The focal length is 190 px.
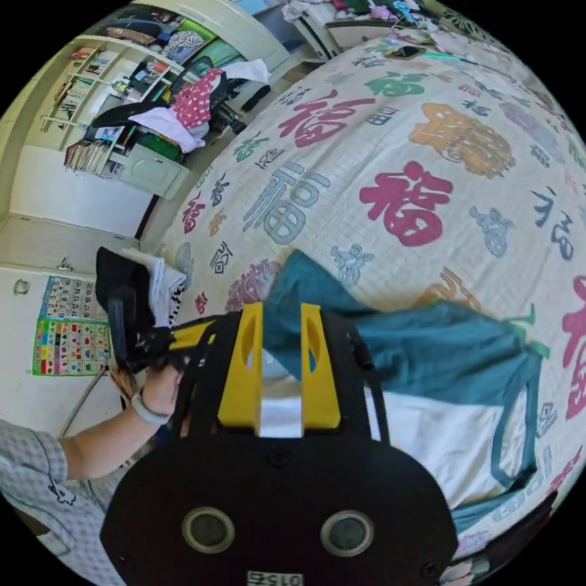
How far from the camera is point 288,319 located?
0.756 feet

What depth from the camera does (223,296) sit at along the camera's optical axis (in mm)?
319

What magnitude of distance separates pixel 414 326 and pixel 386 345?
1.33 inches

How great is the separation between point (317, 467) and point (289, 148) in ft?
1.324

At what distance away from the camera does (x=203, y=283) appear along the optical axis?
0.357 metres

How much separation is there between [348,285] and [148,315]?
402 millimetres

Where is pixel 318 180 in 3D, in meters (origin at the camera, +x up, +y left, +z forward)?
(0.163, -0.038, 0.252)

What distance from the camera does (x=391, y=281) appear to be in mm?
192

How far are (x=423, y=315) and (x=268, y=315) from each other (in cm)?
18.1

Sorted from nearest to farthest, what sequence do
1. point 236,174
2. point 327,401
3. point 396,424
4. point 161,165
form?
1. point 327,401
2. point 396,424
3. point 236,174
4. point 161,165

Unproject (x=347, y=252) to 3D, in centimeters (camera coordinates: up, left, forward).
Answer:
(4.9, -6.5, 22.1)

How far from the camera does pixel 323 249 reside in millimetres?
238

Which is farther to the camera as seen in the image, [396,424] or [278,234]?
[278,234]

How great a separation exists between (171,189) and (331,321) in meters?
2.026

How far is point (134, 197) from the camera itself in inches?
59.74

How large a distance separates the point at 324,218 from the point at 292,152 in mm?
161

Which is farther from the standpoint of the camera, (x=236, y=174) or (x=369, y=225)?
(x=236, y=174)

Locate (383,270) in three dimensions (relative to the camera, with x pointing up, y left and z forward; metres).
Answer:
(0.026, -0.099, 0.198)

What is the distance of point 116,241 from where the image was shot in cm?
163.3

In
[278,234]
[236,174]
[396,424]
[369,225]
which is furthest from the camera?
[236,174]

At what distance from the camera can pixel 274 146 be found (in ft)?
1.054

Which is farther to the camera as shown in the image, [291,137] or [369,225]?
[291,137]

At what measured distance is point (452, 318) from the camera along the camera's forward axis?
0.145 metres
